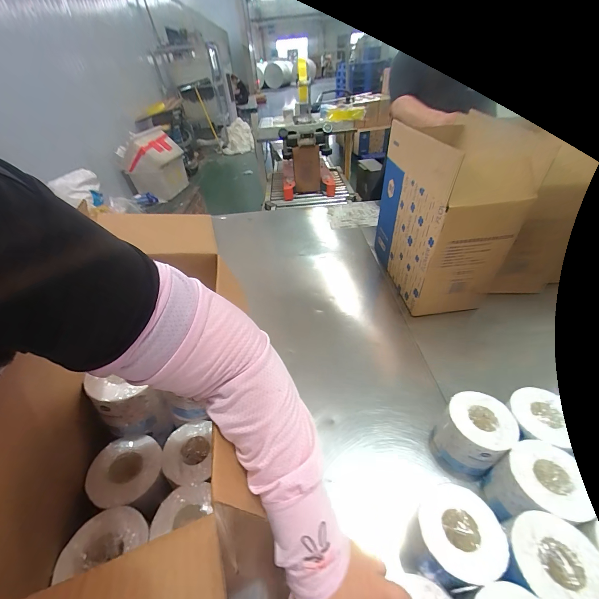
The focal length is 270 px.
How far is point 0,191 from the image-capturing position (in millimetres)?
136

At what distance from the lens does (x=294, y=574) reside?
0.252 m

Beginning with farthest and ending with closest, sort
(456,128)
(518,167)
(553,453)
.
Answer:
(456,128) > (518,167) > (553,453)

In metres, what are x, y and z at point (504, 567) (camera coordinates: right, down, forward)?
(0.239, 0.314, 0.318)

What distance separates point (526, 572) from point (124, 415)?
55.2 centimetres

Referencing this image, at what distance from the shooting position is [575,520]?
0.346 metres

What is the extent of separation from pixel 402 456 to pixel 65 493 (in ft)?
1.704

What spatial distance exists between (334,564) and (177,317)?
0.891ft

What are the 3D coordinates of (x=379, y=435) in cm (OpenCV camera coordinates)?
(16.1, 27.3, 54.6)

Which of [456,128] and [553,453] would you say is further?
[456,128]

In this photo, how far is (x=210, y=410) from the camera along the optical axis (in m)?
0.260

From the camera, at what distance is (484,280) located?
0.740 metres

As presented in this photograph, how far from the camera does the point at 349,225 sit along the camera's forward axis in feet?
4.128

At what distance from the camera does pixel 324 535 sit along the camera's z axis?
0.257 metres

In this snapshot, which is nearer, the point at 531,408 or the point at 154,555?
the point at 154,555

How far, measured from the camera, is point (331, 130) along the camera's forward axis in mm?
1795

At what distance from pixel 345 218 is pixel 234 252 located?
614 millimetres

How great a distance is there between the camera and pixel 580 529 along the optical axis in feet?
1.130

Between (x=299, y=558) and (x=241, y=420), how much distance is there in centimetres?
13.5

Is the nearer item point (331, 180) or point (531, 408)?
point (531, 408)

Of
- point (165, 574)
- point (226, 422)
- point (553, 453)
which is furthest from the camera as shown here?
point (553, 453)

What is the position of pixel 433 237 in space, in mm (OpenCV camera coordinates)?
(319, -148, 650)

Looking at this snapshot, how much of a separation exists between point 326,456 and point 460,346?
0.478 meters
